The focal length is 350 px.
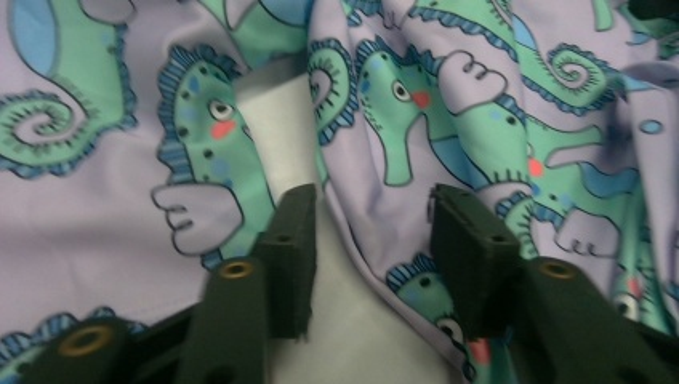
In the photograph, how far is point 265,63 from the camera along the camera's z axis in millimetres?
132

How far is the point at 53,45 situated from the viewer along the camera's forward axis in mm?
119

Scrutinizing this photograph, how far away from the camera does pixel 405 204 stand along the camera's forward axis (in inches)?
4.78

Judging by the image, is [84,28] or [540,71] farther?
[540,71]

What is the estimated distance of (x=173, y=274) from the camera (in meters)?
0.098

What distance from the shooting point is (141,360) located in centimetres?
6.1

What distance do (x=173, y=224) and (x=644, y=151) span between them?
0.174 m

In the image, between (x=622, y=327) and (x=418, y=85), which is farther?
(x=418, y=85)

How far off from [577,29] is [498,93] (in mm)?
98

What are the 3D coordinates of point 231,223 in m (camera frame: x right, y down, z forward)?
(-0.033, 0.009, 0.106)

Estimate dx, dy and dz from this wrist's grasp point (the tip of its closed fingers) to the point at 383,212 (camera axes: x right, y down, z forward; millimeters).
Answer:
(5, -1, 5)

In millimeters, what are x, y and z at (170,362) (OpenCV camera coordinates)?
(-30, 30, 61)

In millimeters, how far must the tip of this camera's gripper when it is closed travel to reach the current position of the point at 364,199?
6

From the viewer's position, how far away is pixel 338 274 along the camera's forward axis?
0.107m

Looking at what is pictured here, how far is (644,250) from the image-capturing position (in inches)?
5.15

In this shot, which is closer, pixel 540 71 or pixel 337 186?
pixel 337 186

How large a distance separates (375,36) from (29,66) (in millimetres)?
121

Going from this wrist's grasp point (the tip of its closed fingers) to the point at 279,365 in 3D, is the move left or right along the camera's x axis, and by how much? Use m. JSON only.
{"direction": "left", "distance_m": 0.026}

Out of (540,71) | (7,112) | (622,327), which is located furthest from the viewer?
(540,71)

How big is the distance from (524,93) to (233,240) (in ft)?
0.451

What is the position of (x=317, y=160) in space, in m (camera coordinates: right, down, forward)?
(-0.007, -0.011, 0.118)

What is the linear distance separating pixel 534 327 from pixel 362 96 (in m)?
0.096

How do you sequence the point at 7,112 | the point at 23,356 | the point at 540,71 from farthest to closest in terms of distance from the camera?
the point at 540,71 > the point at 7,112 > the point at 23,356

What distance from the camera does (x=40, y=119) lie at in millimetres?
108

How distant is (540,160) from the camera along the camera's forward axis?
5.57 inches

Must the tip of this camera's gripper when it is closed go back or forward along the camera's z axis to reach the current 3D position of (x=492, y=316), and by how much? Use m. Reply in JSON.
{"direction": "back", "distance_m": 0.040}

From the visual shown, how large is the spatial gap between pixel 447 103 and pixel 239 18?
8.0cm
